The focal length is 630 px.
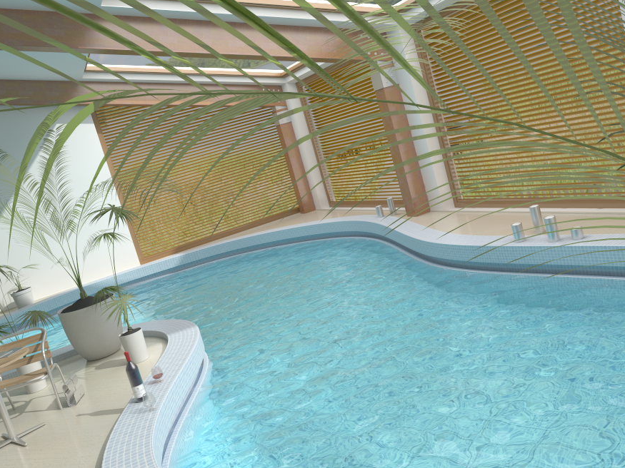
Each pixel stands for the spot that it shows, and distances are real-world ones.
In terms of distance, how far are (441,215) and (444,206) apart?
0.34 metres

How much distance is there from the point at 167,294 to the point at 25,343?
5.27m

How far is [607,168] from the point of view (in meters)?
15.7

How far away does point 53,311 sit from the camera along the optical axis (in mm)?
12549

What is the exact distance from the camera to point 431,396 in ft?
15.3

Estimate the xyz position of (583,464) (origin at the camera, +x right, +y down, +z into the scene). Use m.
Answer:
(1.45, 1.23, 3.41)

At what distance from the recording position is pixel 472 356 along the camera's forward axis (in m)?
5.16

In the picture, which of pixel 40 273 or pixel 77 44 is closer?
pixel 77 44

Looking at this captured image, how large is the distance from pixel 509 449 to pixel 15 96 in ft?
39.9

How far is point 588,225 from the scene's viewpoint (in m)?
7.13

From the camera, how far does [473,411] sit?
14.0 ft

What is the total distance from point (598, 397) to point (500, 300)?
227 cm

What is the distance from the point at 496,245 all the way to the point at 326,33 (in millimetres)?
4693

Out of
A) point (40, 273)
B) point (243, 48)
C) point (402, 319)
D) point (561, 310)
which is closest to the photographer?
point (561, 310)

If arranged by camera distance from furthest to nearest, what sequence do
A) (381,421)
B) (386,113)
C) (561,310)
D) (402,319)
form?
(402,319) → (561,310) → (381,421) → (386,113)

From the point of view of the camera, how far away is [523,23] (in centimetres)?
823

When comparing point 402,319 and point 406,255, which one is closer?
point 402,319

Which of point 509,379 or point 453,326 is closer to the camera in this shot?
point 509,379

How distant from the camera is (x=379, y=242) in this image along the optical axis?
10673 mm

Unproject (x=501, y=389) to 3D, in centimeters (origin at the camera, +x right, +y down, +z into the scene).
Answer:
(133, 110, 447)

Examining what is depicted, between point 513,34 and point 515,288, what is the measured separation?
385 cm

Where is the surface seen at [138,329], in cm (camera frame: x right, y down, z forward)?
(-186, 102, 678)

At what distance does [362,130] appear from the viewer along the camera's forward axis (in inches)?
513
